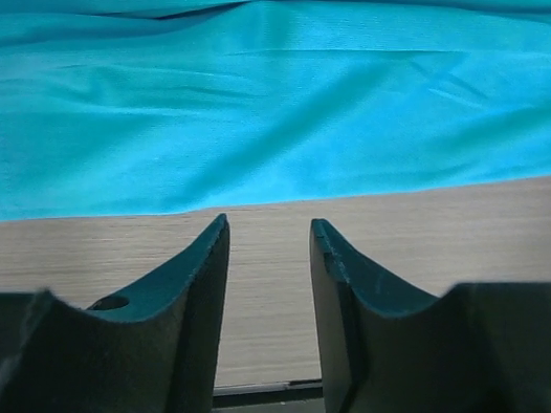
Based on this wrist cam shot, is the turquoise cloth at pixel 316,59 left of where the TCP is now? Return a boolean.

False

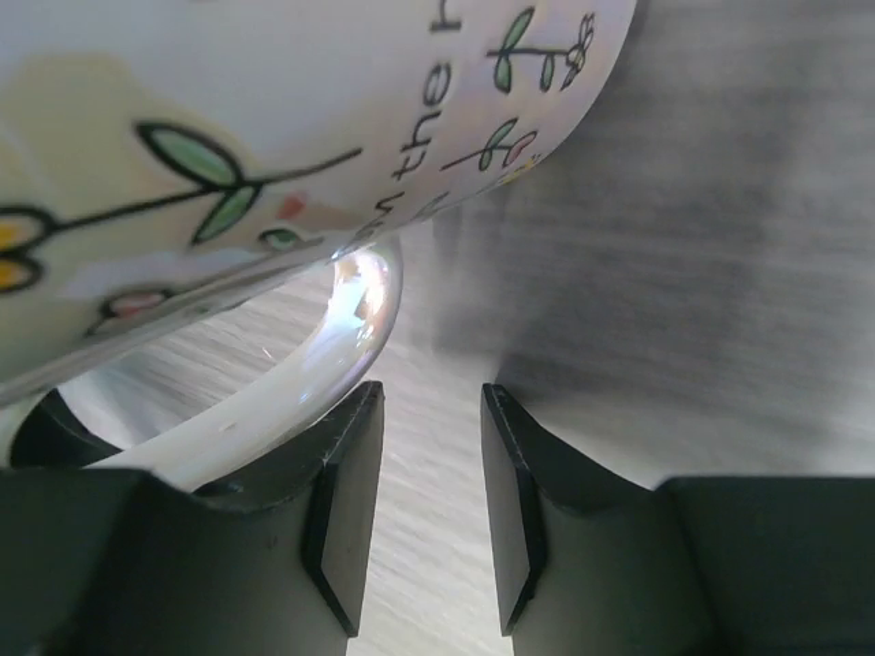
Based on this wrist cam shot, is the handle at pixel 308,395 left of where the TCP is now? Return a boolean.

True

